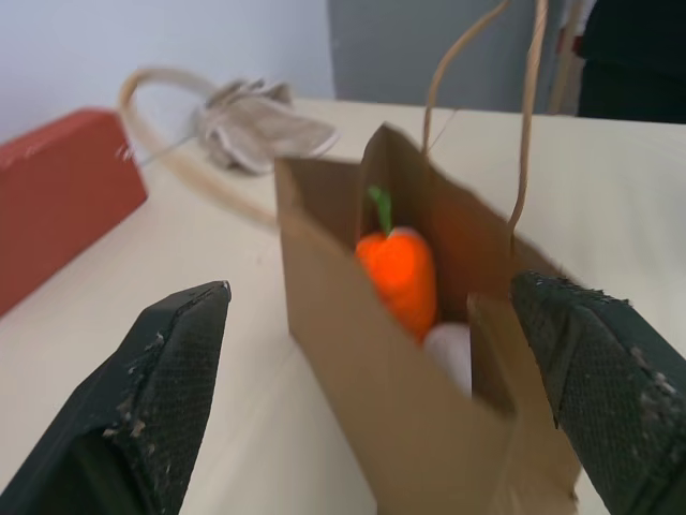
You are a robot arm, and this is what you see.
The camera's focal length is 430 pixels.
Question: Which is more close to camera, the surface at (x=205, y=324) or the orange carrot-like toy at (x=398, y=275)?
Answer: It looks like the surface at (x=205, y=324) is nearer.

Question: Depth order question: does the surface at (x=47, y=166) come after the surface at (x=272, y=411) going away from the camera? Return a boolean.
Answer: true

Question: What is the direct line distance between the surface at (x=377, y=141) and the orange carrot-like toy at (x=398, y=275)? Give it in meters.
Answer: They're about 0.086 meters apart.

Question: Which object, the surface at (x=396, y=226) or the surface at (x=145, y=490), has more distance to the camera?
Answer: The surface at (x=396, y=226), by depth.

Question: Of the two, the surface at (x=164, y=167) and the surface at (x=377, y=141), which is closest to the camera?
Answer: The surface at (x=377, y=141), by the look of it.

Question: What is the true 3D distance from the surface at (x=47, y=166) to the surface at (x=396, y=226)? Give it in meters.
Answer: approx 0.359 meters

